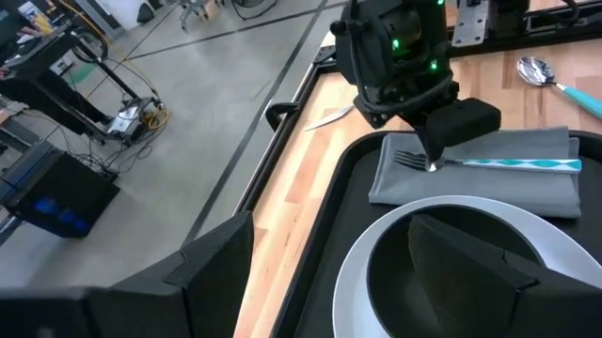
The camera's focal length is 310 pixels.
teleop check: sideways distance from claw to the fork located at [489, 163]?
1. left 0.231 m
2. right 0.231 m
2.
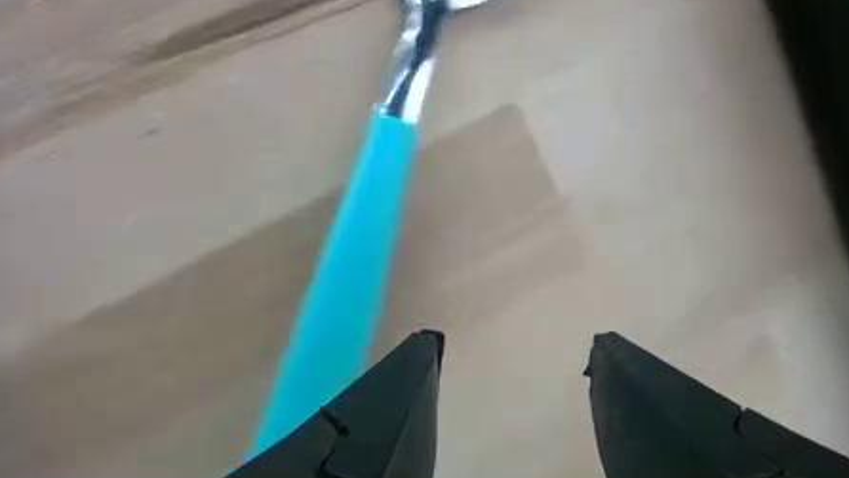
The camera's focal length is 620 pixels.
teleop check: sideways distance from claw to the blue-handled spoon located at [362, 206]?
1. right 0.034 m
2. left 0.034 m
2.
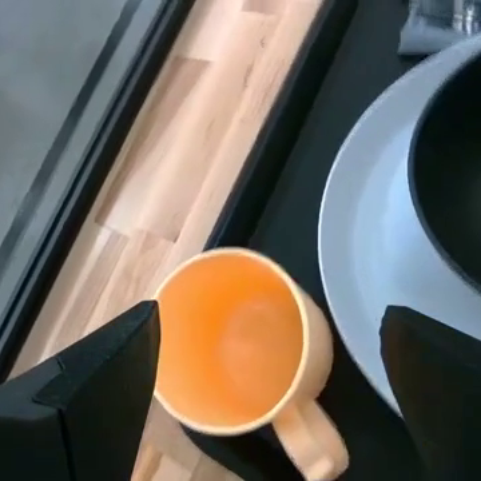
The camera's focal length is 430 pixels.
teleop check: sideways distance from claw to the orange cup located at [234, 340]?
left 0.008 m
